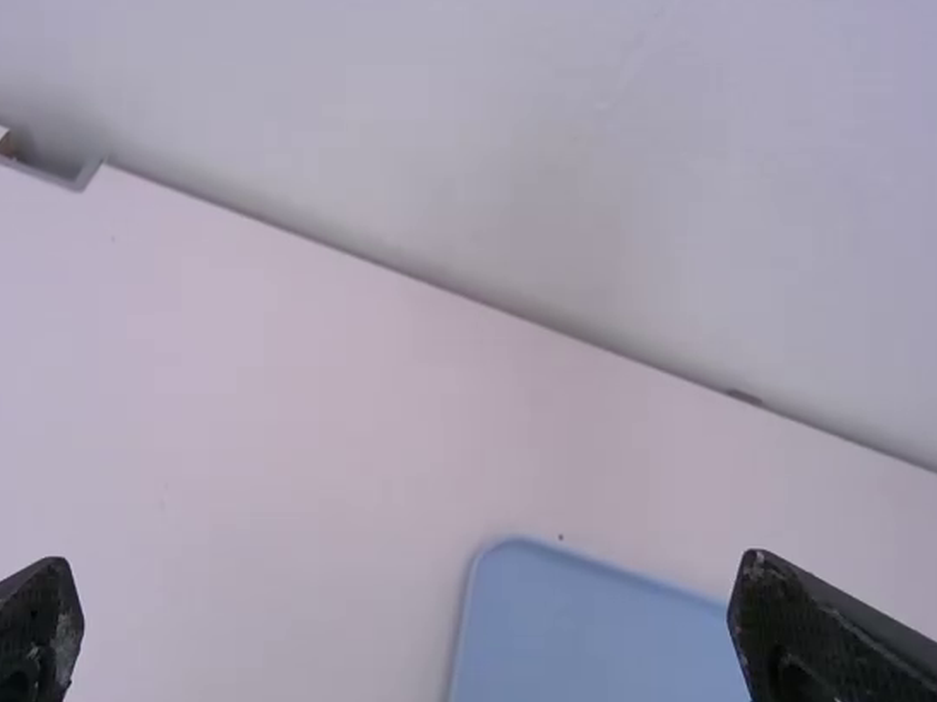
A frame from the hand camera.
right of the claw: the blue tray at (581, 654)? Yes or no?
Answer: Yes
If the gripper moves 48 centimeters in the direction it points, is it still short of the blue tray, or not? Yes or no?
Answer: No
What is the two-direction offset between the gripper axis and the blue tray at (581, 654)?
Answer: 10.6 centimeters right, then 27.1 centimeters down
